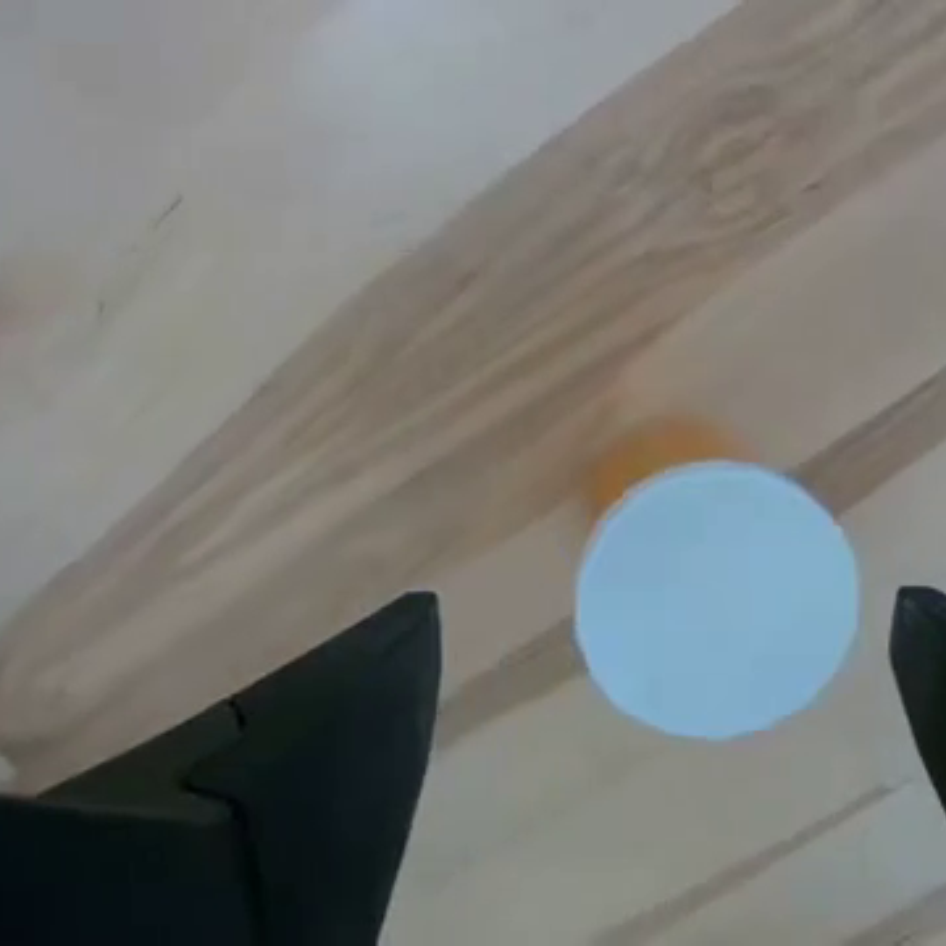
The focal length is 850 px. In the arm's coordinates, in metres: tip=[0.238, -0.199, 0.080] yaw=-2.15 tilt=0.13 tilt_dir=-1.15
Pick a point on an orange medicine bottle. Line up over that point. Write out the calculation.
Orange medicine bottle: pixel (718, 592)
Where the gripper would land: (647, 575)
Offset right in the image ~ 0.010 m
Offset up in the image ~ -0.003 m
Image right, in the arm's axes = (cos(yaw), sin(yaw)) = (cos(-2.15), sin(-2.15)) = (-0.547, -0.837)
Image up, in the arm's axes = (-sin(yaw), cos(yaw)) = (0.837, -0.547)
Move = offset right * image right + offset up * image up = 0.010 * (-0.547, -0.837) + (-0.003) * (0.837, -0.547) = (-0.008, -0.007) m
Target = tip + move = (0.238, -0.199) + (-0.008, -0.007) = (0.230, -0.206) m
Length of the move = sqrt((-0.008)**2 + (-0.007)**2) = 0.011 m
Lined up before moving (within 0.02 m)? 0.011 < 0.02, so yes
